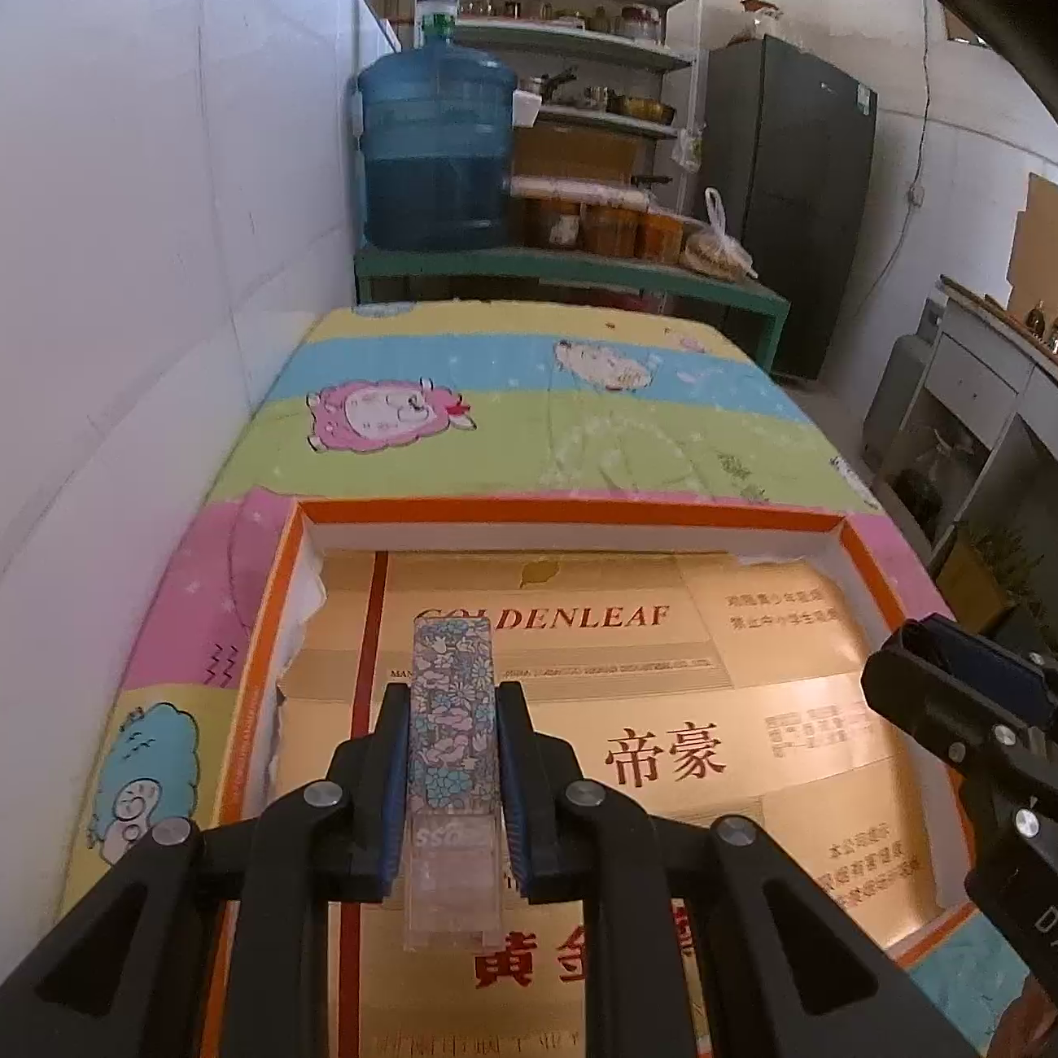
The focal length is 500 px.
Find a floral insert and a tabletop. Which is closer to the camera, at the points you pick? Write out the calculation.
Floral insert: at (450, 717), depth ≈ 10.8 cm
Tabletop: at (543, 430), depth ≈ 32.7 cm
Comparison: 10.8 < 32.7
Closer to the camera: floral insert
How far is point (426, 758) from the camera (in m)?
0.102
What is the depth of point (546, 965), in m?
0.120
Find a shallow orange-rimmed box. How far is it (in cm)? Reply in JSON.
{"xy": [566, 512], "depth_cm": 22.6}
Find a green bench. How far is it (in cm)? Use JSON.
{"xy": [575, 264], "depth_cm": 70.7}
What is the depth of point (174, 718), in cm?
17.8
